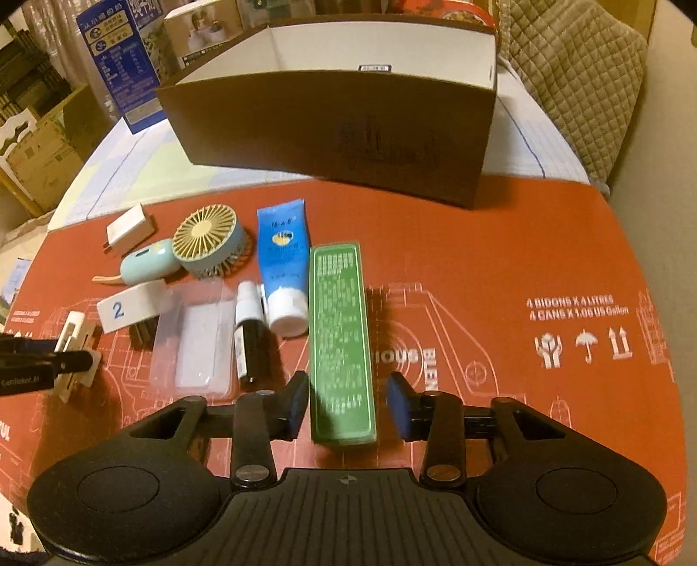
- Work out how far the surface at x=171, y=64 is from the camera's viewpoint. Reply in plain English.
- Maybe 41.5cm.
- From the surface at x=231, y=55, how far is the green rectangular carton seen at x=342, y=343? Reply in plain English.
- They're about 43.4cm apart.
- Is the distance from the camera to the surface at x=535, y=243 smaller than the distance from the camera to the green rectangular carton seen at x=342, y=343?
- No.
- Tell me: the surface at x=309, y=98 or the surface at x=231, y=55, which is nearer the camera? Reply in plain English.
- The surface at x=309, y=98 is closer to the camera.
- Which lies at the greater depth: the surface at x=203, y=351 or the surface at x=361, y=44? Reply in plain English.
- The more distant is the surface at x=361, y=44.
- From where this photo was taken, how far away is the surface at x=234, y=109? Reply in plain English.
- It's about 25.8cm away.
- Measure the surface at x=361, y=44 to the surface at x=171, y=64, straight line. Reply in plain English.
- My estimate is 35.7cm.
